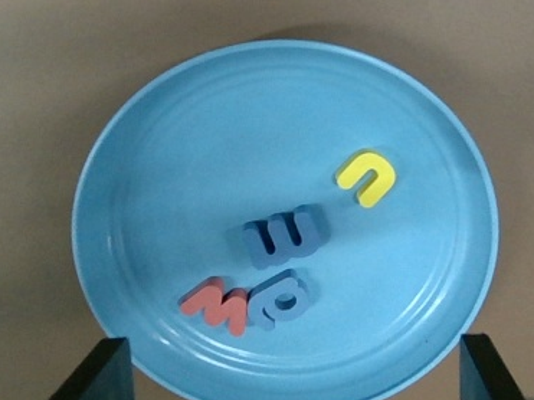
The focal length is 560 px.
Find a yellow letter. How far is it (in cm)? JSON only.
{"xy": [385, 174], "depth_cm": 26.3}
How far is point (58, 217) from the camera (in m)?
0.275
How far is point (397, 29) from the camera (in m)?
0.253
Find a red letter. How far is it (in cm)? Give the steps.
Pixel: (213, 302)
Opposite edges: (191, 291), (247, 315)
Span in the image = sqrt((247 - 191)**2 + (315 - 291)**2) = 61 px
Real span ~ 3.1 cm
Depth = focal length * real span / span in the image = 560 * 3.1 / 61 = 28.5 cm
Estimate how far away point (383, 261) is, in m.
0.282
